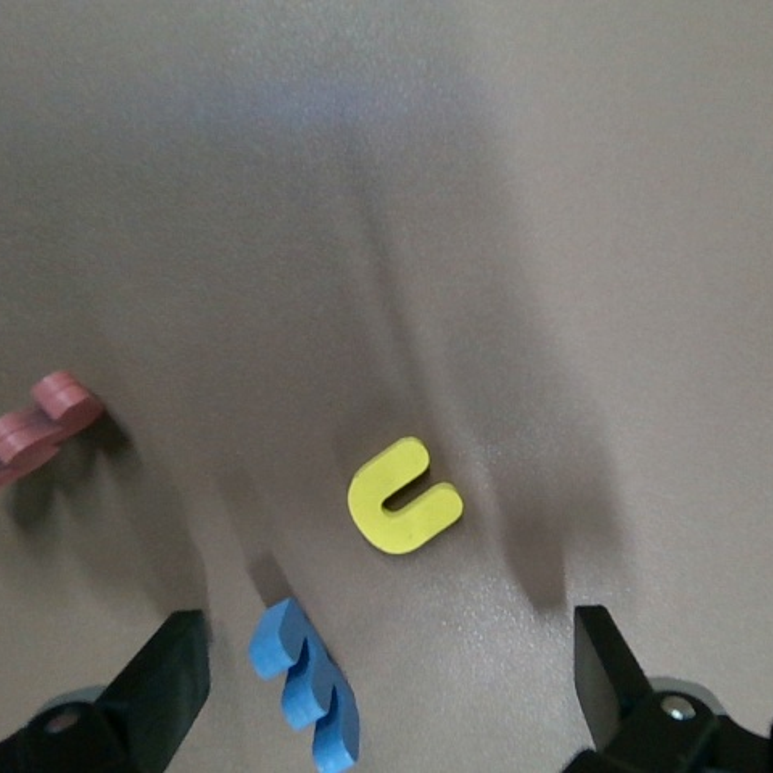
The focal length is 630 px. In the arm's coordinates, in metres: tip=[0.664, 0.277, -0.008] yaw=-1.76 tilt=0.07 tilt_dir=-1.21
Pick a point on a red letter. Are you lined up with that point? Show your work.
Red letter: pixel (16, 438)
Spot straight below the gripper: (392, 615)
Error right in the picture ≈ -0.077 m
Error up in the picture ≈ 0.052 m
Picture right, in the arm's axes = (cos(yaw), sin(yaw)) = (cos(-1.76), sin(-1.76)) = (-0.188, -0.982)
Picture up, in the arm's axes = (-sin(yaw), cos(yaw)) = (0.982, -0.188)
Move = error right × picture right + error up × picture up = -0.077 × (-0.188, -0.982) + 0.052 × (0.982, -0.188) = (0.066, 0.066) m
Goal = tip + move = (0.664, 0.277) + (0.066, 0.066) = (0.730, 0.343) m
Distance to move = √(0.066² + 0.066²) = 0.093 m
Lined up (within 0.02 m)? 0.093 ≥ 0.02, so no
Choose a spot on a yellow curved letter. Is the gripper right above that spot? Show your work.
Yellow curved letter: pixel (374, 512)
Spot straight below the gripper: (392, 615)
Error right in the picture ≈ -0.004 m
Error up in the picture ≈ 0.031 m
Picture right, in the arm's axes = (cos(yaw), sin(yaw)) = (cos(-1.76), sin(-1.76)) = (-0.188, -0.982)
Picture up, in the arm's axes = (-sin(yaw), cos(yaw)) = (0.982, -0.188)
Move = error right × picture right + error up × picture up = -0.004 × (-0.188, -0.982) + 0.031 × (0.982, -0.188) = (0.031, -0.002) m
Goal = tip + move = (0.664, 0.277) + (0.031, -0.002) = (0.695, 0.275) m
Distance to move = √(0.031² + (-0.002)²) = 0.031 m
Lined up (within 0.02 m)? 0.031 ≥ 0.02, so no
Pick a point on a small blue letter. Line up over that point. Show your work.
Small blue letter: pixel (303, 696)
Spot straight below the gripper: (392, 615)
Error right in the picture ≈ -0.020 m
Error up in the picture ≈ -0.006 m
Picture right, in the arm's axes = (cos(yaw), sin(yaw)) = (cos(-1.76), sin(-1.76)) = (-0.188, -0.982)
Picture up, in the arm's axes = (-sin(yaw), cos(yaw)) = (0.982, -0.188)
Move = error right × picture right + error up × picture up = -0.020 × (-0.188, -0.982) + (-0.006) × (0.982, -0.188) = (-0.002, 0.021) m
Goal = tip + move = (0.664, 0.277) + (-0.002, 0.021) = (0.662, 0.298) m
Distance to move = √((-0.002)² + 0.021²) = 0.021 m
Lined up to begin with (within 0.02 m)? 0.021 ≥ 0.02, so no
